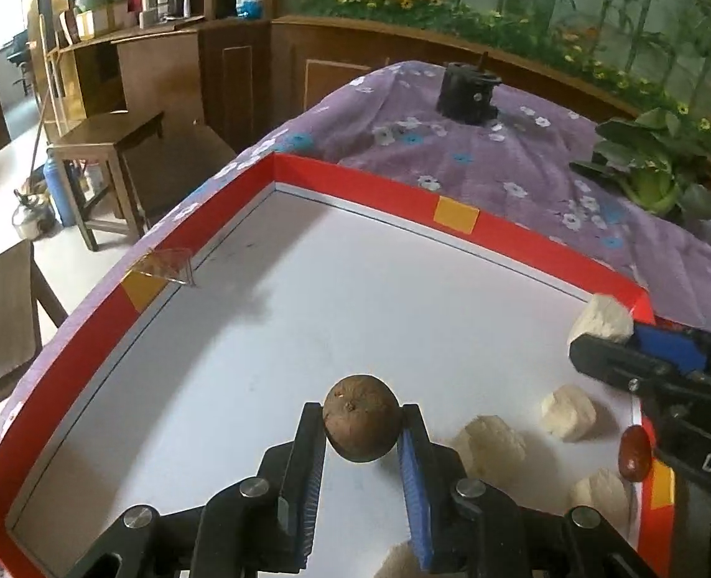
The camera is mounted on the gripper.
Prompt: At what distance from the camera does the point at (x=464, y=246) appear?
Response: Approx. 22.9 cm.

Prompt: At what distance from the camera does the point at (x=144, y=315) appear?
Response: Approx. 16.4 cm.

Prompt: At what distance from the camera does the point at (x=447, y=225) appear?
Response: Approx. 22.8 cm.

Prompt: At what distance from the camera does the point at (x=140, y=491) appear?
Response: Approx. 11.4 cm.

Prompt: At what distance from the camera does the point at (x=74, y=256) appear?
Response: Approx. 122.5 cm.

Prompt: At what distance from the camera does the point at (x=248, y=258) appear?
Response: Approx. 20.2 cm.

